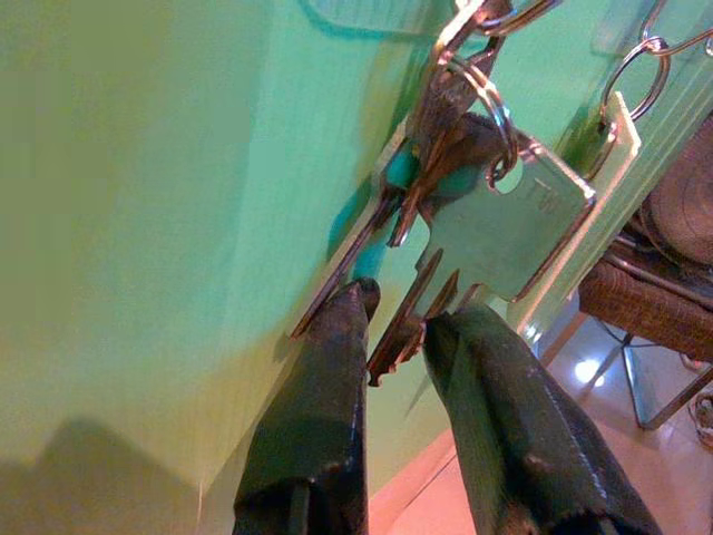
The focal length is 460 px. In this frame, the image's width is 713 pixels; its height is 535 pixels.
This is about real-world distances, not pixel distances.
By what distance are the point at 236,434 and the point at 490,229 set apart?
0.261 feet

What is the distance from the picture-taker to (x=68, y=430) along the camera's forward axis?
75 millimetres

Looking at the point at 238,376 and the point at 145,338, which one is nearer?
the point at 145,338

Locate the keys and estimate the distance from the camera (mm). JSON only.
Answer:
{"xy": [468, 213], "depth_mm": 91}

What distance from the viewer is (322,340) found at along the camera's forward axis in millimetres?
84

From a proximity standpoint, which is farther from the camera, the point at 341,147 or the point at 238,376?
the point at 238,376

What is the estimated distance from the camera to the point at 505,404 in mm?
66

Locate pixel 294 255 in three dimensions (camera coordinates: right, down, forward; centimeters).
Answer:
(-1.3, -0.3, 8.8)

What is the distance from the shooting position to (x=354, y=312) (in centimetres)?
9.3

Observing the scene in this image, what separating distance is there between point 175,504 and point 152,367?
55 millimetres

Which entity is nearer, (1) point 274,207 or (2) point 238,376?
(1) point 274,207

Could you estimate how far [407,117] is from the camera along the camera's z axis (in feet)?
0.279

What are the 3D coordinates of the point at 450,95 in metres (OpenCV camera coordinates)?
(0.016, -0.032, 0.081)

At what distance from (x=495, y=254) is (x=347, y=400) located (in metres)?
0.042

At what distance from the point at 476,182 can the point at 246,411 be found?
0.249 feet

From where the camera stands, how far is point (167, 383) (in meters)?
0.085

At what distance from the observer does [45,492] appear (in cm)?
7.9

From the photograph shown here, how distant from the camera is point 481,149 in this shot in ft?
0.280
